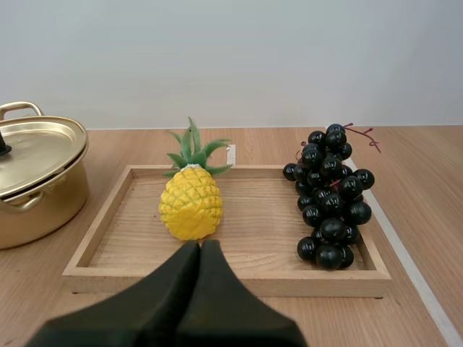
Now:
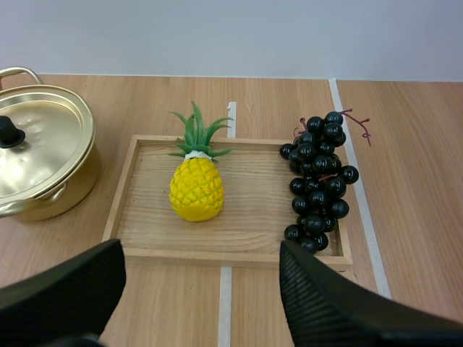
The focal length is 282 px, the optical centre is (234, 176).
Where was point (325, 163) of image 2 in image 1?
[334, 164]
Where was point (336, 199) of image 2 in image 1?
[354, 201]
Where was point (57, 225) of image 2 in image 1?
[21, 254]
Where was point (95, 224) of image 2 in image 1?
[68, 252]
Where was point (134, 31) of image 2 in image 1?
[139, 84]
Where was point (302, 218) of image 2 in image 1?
[316, 232]
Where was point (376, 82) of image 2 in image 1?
[371, 127]
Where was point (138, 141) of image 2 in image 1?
[132, 170]
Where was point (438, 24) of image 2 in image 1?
[416, 69]
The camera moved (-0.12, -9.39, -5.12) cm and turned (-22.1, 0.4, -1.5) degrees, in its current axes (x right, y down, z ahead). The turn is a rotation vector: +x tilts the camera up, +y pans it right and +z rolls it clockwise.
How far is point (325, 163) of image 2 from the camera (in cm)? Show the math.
In image 1: (334, 164)
Lens distortion: small
With the camera's turn undone = (334, 164) rotated by (22.1, -0.4, 1.5) degrees = (343, 50)
Shift in y = 50 − 163 = -113 px
Pixels from centre = 50 − 176 = -126 px
Depth = (focal length × move down − pixels from centre × move ahead) ÷ shift = (282 × (-9.39) − (-126) × (-5.12)) ÷ (-113) = (-2647.98 − 645.12) ÷ (-113) = -3293.1 ÷ (-113) = 29.1 cm
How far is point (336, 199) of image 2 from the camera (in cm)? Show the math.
In image 1: (354, 201)
Lens distortion: small
With the camera's turn undone = (354, 201) rotated by (22.1, -0.4, 1.5) degrees = (357, 93)
Shift in y = 93 − 199 = -106 px
Pixels from centre = 93 − 176 = -83 px
Depth = (focal length × move down − pixels from centre × move ahead) ÷ shift = (282 × (-9.39) − (-83) × (-5.12)) ÷ (-106) = (-2647.98 − 424.96) ÷ (-106) = -3072.94 ÷ (-106) = 29.0 cm
